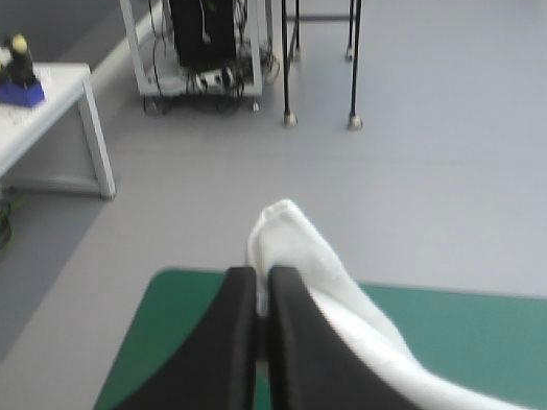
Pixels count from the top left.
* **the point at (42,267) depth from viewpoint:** 213.1 cm.
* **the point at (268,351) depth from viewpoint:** 11.1 cm.
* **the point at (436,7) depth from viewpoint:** 438.2 cm.
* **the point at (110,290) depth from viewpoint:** 201.9 cm.
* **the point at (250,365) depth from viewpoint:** 9.2 cm.
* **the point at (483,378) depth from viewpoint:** 66.9 cm.
